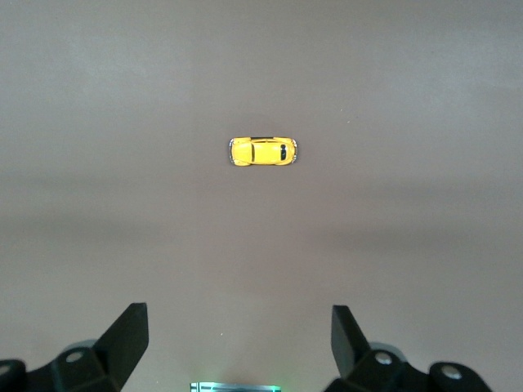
[request] Any idea how wide the yellow beetle car at (248,151) is?
[A] 2 inches [B] 1 inch [C] 6 inches [D] 3 inches
[reply] A
[request] Need to know how long the yellow beetle car at (248,151) is before moving on.
[A] 7 inches [B] 11 inches [C] 3 inches [D] 4 inches
[reply] D
